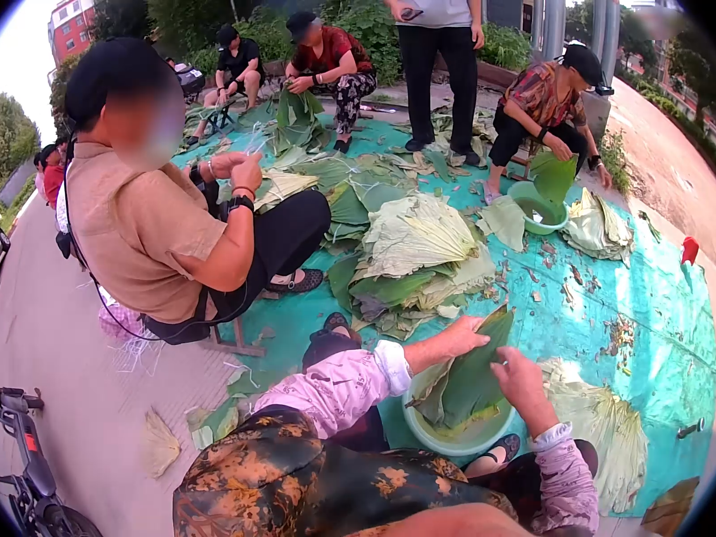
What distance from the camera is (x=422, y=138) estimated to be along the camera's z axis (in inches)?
60.38

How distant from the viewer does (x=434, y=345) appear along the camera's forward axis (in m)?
0.402

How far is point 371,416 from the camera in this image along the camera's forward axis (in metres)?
0.487

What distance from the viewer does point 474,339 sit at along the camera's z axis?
417 millimetres

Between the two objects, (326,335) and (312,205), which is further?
(312,205)

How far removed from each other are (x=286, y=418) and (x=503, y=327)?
37.9 cm

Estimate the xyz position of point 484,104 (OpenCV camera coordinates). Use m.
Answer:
(1.185, -1.518, 2.018)

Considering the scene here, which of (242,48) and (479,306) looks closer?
(479,306)

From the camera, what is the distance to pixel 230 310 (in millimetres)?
608

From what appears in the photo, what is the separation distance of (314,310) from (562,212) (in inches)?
51.10

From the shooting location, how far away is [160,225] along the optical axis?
0.326 metres

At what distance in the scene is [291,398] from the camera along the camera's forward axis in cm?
31.8

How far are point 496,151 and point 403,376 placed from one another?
1.126 metres

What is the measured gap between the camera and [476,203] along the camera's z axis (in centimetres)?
129.1

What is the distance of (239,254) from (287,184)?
1.571ft

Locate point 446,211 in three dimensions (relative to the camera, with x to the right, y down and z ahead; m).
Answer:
(0.342, -0.219, 1.011)

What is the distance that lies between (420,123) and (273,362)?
1.504m

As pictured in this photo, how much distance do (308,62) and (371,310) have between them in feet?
5.462

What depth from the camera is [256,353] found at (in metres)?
0.895

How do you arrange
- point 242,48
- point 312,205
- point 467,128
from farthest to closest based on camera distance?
point 242,48 → point 467,128 → point 312,205

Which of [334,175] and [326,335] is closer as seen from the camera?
[326,335]

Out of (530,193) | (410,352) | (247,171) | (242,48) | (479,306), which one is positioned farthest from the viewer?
(242,48)

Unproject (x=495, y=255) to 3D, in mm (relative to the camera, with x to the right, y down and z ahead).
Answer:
(584, -55, 1060)
